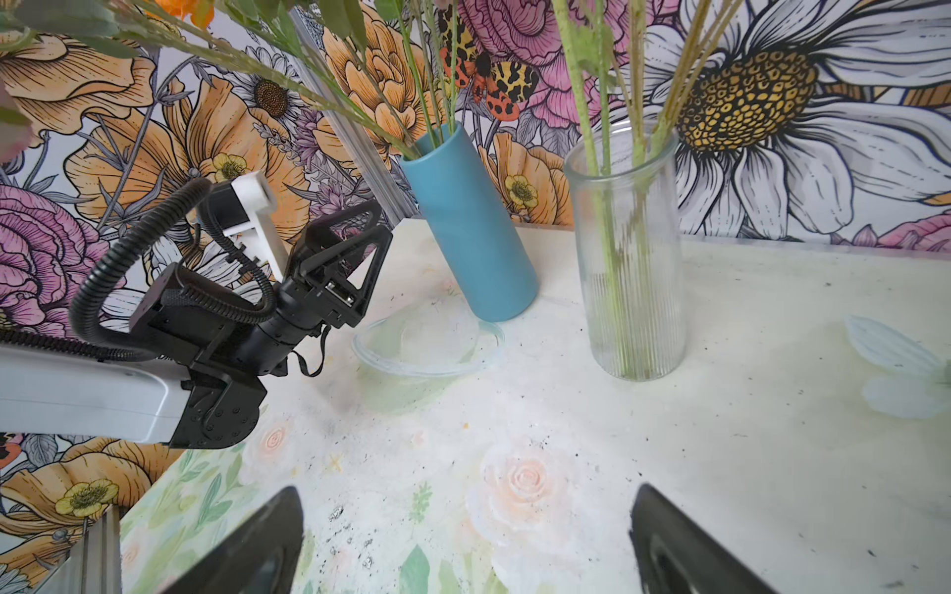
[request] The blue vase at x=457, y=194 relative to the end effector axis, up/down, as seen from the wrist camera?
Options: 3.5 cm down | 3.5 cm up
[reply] 3.5 cm up
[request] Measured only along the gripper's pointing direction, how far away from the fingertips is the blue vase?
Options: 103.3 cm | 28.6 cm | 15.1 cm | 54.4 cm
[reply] 28.6 cm
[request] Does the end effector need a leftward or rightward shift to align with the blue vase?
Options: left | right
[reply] left
